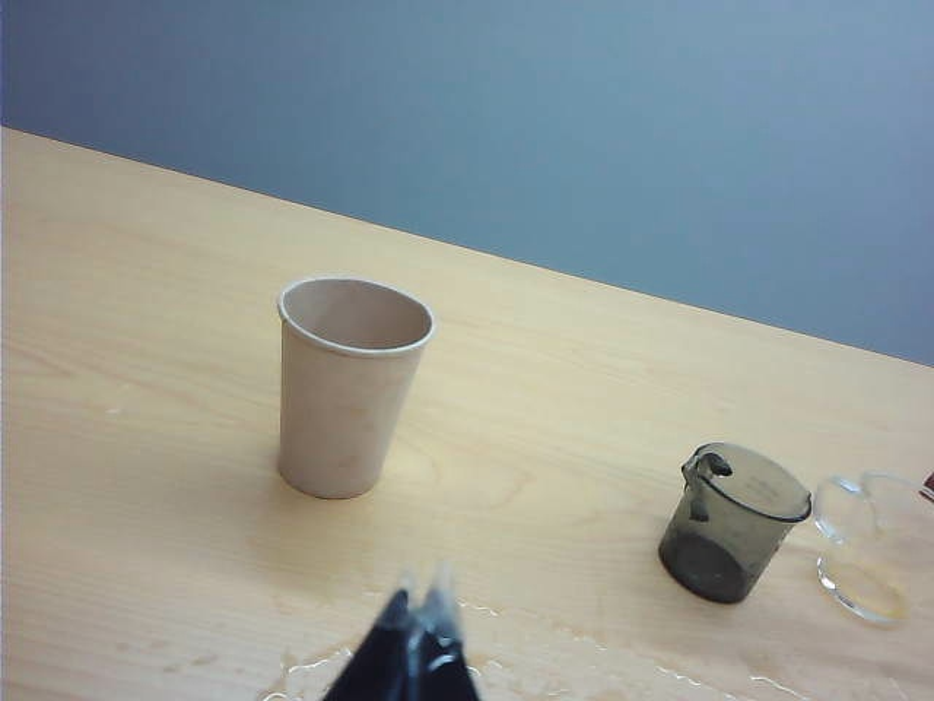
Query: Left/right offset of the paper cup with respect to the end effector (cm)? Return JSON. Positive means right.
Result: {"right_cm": -5.8}
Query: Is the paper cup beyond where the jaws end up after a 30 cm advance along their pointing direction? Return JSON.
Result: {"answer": false}
